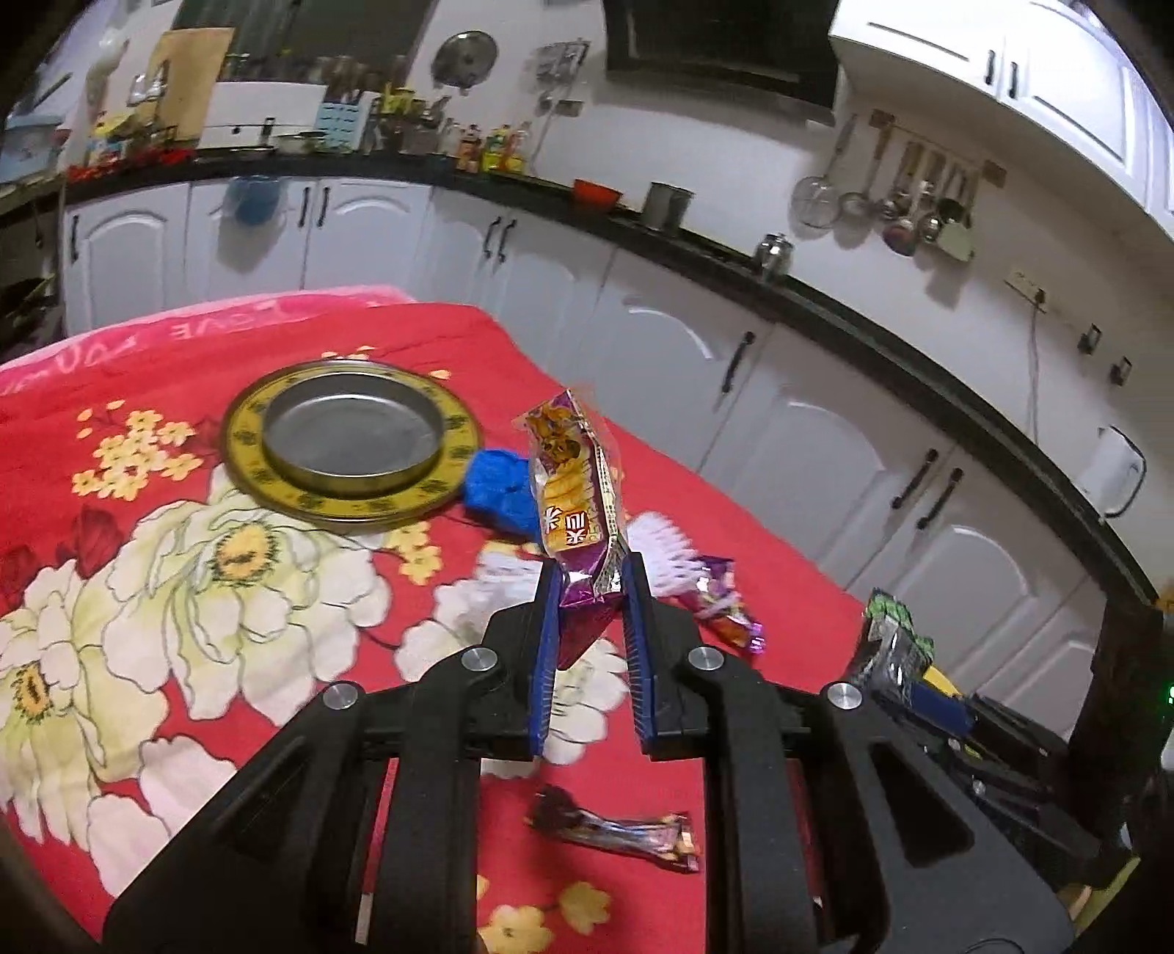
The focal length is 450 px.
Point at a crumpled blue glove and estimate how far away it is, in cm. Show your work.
Location: (500, 489)
Edges: (496, 528), (519, 455)
Size in pixels = √((519 − 496)² + (528 − 455)²) = 77 px
True size ≈ 5.0 cm
Distance from the camera = focal length × true size ÷ size in pixels = 450 × 5.0 ÷ 77 = 29.2 cm
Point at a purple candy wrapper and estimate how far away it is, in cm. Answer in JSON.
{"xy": [722, 606], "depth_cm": 26.6}
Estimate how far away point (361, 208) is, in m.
1.126
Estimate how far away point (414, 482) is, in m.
0.278
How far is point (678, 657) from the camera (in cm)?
8.0
